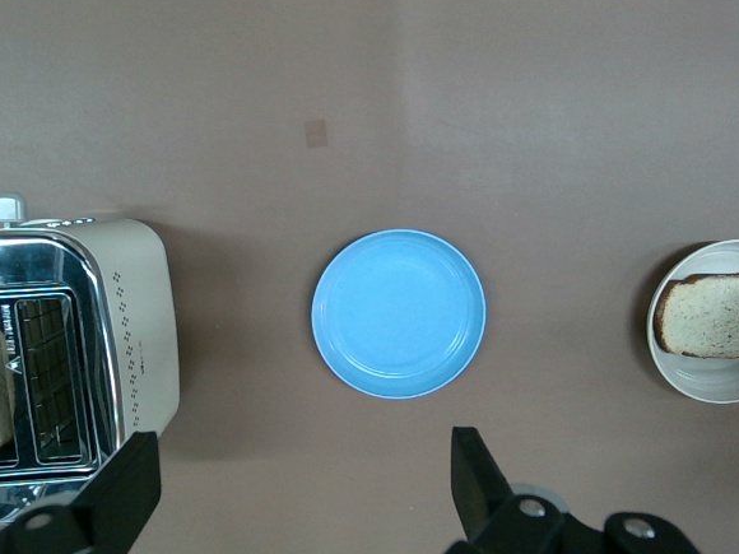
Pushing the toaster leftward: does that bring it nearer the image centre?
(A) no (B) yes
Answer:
(A) no
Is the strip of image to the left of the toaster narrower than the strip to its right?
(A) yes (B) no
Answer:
(A) yes
